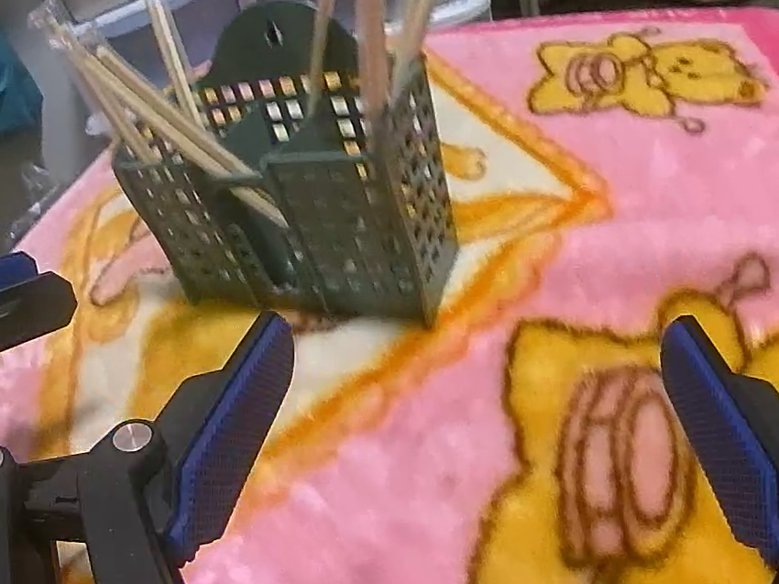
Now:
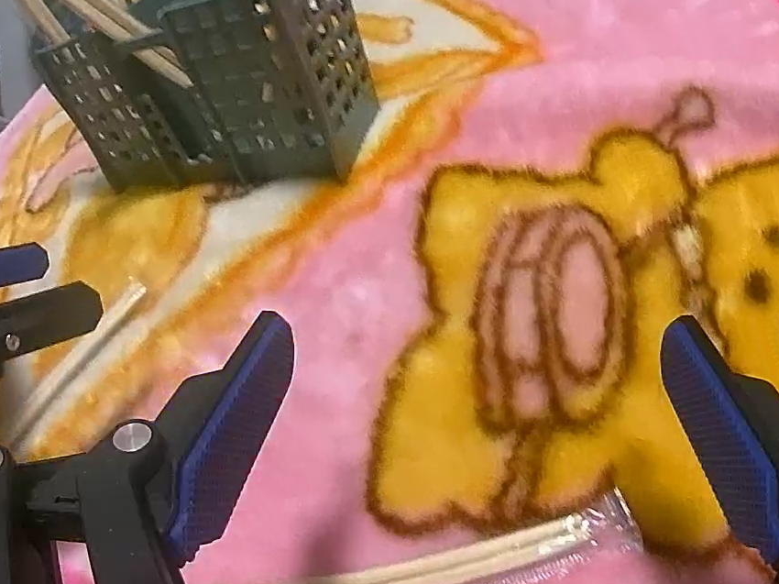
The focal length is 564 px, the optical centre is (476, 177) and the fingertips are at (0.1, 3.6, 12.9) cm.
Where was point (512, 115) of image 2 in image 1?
[588, 273]
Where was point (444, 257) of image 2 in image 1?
[529, 411]
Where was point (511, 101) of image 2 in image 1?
[588, 260]
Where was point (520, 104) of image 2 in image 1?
[595, 264]
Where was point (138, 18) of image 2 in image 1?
[232, 152]
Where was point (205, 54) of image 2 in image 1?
[305, 203]
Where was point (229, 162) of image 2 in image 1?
[315, 294]
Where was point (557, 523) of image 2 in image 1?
out of view
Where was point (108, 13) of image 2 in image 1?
[201, 145]
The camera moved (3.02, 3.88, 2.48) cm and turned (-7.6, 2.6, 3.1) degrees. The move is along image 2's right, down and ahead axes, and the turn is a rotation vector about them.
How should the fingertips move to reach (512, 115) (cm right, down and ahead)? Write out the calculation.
Match in image 1: (588, 273)
Lens distortion: small
Without the rotation = (588, 273) rotated by (7.6, -2.6, -3.1) degrees = (563, 191)
Shift in y = 191 − 115 = 76 px
Pixels from centre = 191 − 177 = 14 px
Depth = (focal length × move down − pixels from centre × move ahead) / shift = (564 × 3.88 − 14 × 2.48) / 76 = (2188.32 − 34.72) / 76 = 2153.6 / 76 = 28.3 cm
Right of the camera = (x − centre x) × depth / focal length = (512 − 476) × 28.3 / 564 = 1.8 cm
Down from the camera = (y − centre y) × depth / focal length = (115 − 177) × 28.3 / 564 = -3.1 cm
From the fingertips = (right, down, depth) − fingertips = (1.8, -3.1, 28.3) − (0.1, 3.6, 12.9) = (1.7, -6.7, 15.4) cm
Would closing now pinch that exact spot? no
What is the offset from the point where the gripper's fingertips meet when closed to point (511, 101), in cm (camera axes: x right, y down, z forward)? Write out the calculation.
Match in image 1: (588, 260)
Lens distortion: small
Without the rotation = (588, 260) rotated by (7.6, -2.6, -3.1) degrees = (563, 179)
Shift in y = 179 − 101 = 78 px
Pixels from centre = 179 − 177 = 2 px
Depth = (focal length × move down − pixels from centre × move ahead) / shift = (564 × 3.88 − 2 × 2.48) / 78 = (2188.32 − 4.96) / 78 = 2183.36 / 78 = 28.0 cm
Right of the camera = (x − centre x) × depth / focal length = (511 − 476) × 28.0 / 564 = 1.7 cm
Down from the camera = (y − centre y) × depth / focal length = (101 − 177) × 28.0 / 564 = -3.8 cm
From the fingertips = (right, down, depth) − fingertips = (1.7, -3.8, 28.0) − (0.1, 3.6, 12.9) = (1.6, -7.4, 15.1) cm
Would closing now pinch that exact spot? no
